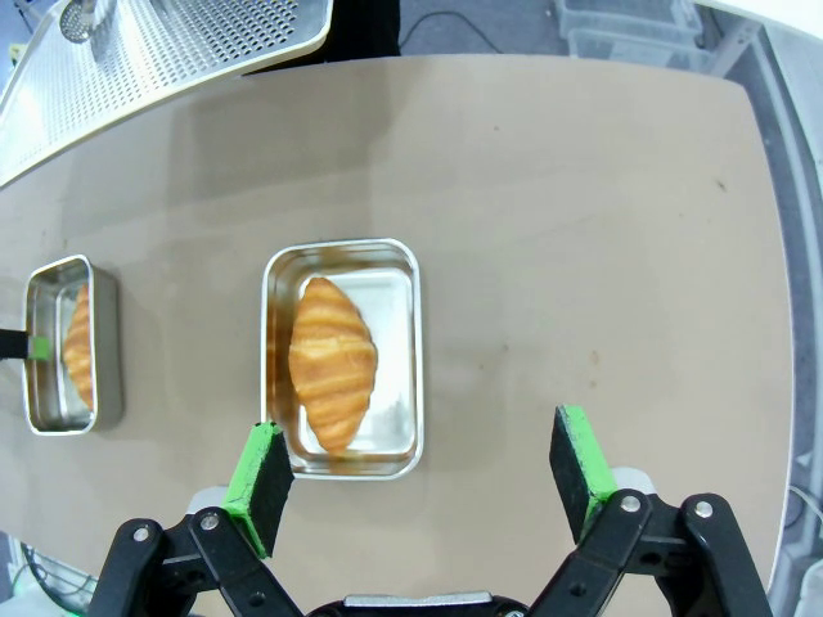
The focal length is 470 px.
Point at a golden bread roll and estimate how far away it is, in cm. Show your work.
Pixel: (332, 354)
Edges: (320, 445), (342, 292)
Span in the image = √((342 − 320)² + (445 − 292)²) = 155 px
Physical span ≈ 12.6 cm
Depth = focal length × physical span ÷ span in the image = 470 × 12.6 ÷ 155 = 38.2 cm
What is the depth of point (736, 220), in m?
0.375
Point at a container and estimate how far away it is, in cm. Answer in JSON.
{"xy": [376, 273], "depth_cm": 40.5}
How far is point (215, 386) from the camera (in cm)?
41.5
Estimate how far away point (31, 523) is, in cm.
42.6
